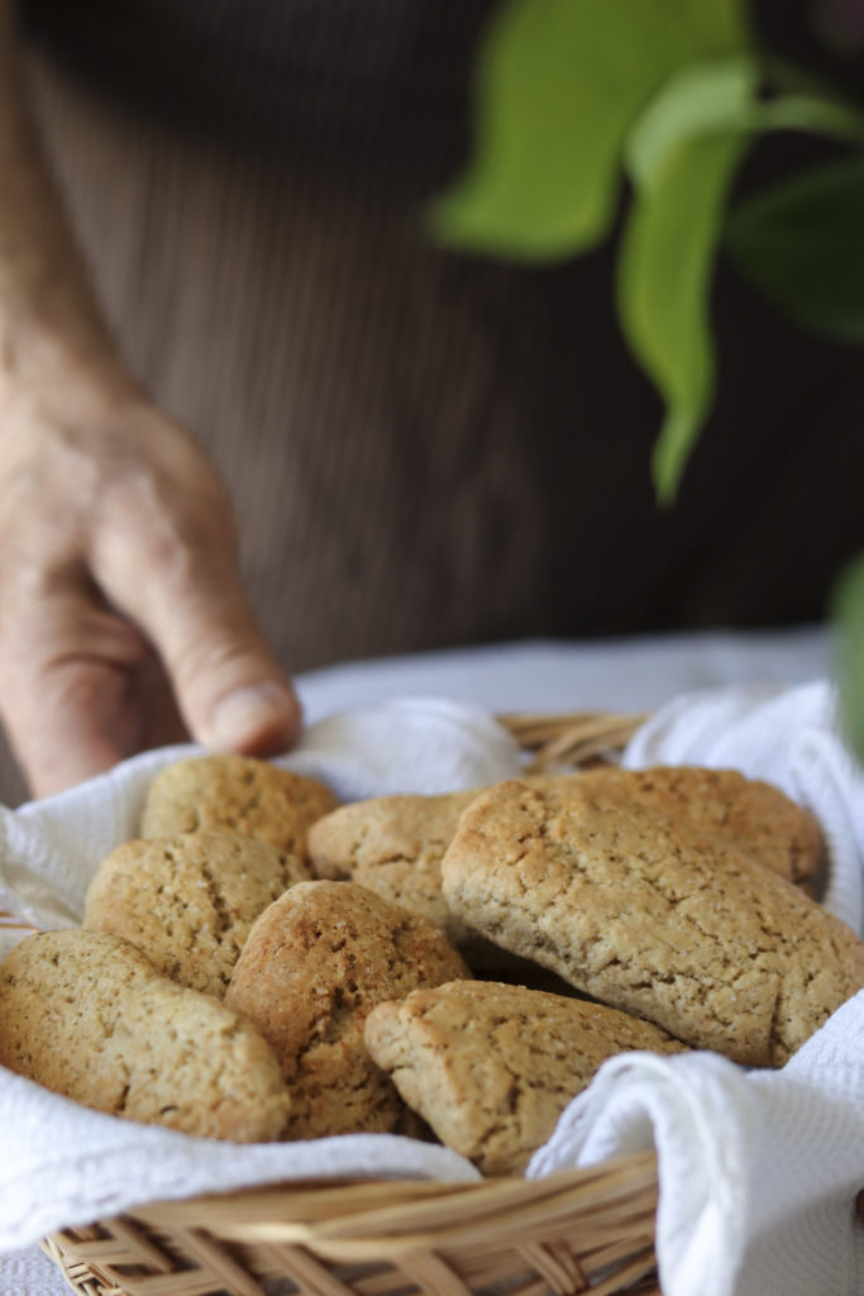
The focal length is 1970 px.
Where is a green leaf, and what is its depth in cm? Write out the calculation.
Location: (681, 247)
Endpoints: (660, 499), (696, 71)
Apparent span = √((696 - 660)² + (499 - 71)²) = 430 px
Real span ≈ 9.3 cm
Depth = focal length × real span / apparent span = 1970 × 9.3 / 430 = 42.6 cm
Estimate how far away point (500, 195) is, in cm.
40.7
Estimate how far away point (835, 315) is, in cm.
44.0
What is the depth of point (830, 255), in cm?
44.9
